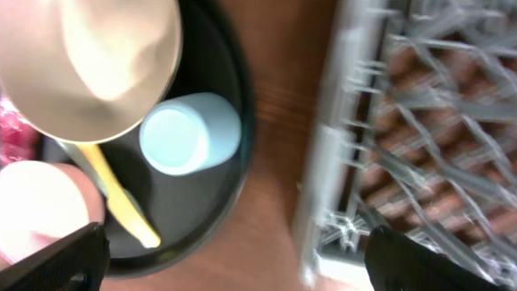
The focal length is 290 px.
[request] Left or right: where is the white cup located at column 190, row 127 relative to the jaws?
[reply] left
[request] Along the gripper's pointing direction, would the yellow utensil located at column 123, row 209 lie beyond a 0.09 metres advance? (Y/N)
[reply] Y
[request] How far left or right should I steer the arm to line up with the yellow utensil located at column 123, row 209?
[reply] 12.5 centimetres left
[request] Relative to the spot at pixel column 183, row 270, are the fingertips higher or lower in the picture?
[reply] higher
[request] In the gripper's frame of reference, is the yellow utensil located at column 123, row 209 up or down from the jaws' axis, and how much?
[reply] 13.7 centimetres down
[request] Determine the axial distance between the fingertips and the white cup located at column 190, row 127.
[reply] 12.3 centimetres
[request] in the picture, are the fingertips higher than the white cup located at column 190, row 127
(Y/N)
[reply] N
